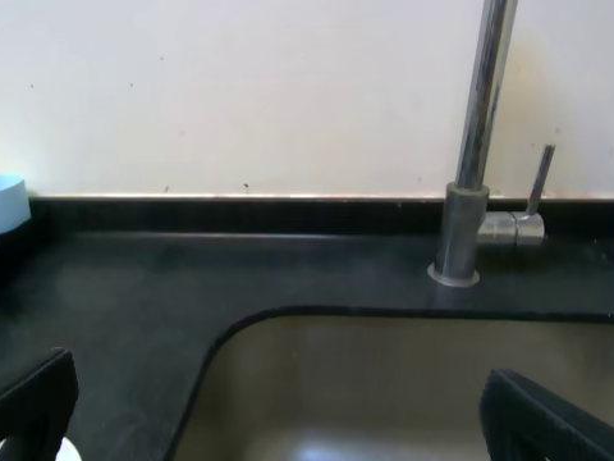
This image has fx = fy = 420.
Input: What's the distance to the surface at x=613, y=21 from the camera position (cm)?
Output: 38.8
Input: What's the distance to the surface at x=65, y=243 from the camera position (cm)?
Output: 43.4
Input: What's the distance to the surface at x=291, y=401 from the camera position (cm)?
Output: 30.6
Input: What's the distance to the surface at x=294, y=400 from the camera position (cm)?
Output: 30.6
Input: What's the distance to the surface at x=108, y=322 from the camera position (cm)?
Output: 31.7
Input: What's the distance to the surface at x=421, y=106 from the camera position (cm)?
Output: 42.2
